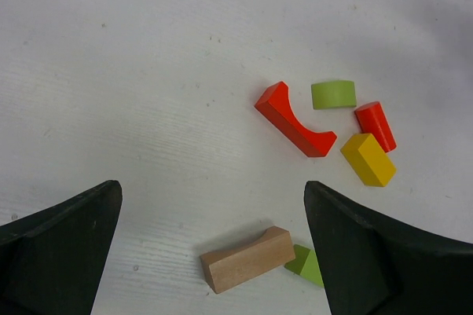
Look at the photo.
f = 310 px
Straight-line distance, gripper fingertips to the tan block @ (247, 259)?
4.6 inches.

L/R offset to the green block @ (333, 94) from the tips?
4.4 inches to the right.

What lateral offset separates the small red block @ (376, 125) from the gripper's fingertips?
6.3 inches to the right.

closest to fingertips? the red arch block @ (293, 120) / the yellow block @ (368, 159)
The red arch block.

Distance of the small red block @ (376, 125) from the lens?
12.0 inches.

